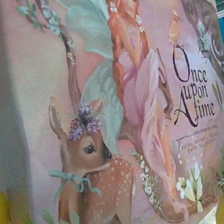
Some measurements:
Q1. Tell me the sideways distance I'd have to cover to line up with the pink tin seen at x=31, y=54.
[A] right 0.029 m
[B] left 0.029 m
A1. [B]

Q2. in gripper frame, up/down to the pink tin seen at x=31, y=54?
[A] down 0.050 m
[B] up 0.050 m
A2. [B]

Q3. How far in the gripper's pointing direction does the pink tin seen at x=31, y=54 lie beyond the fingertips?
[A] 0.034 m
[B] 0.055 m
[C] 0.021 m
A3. [C]

